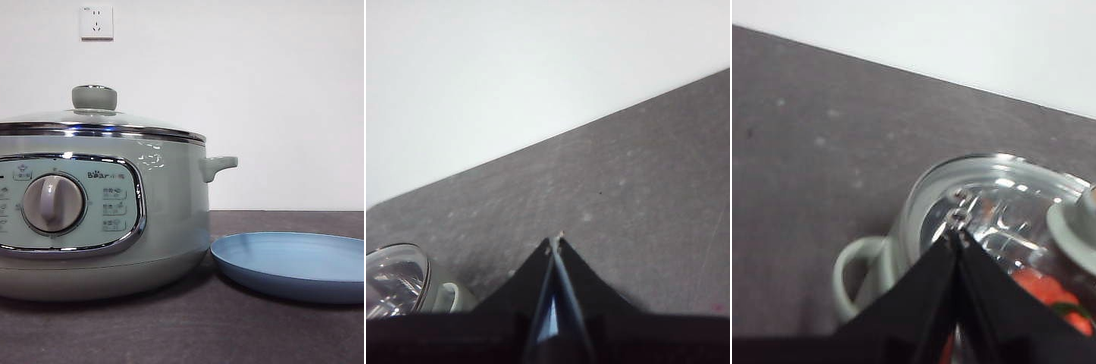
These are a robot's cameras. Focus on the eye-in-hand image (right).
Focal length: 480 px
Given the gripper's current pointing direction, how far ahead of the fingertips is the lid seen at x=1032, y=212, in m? 0.253
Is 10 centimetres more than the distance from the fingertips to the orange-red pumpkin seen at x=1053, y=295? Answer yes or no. No
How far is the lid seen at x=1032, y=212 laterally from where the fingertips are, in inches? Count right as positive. +2.6
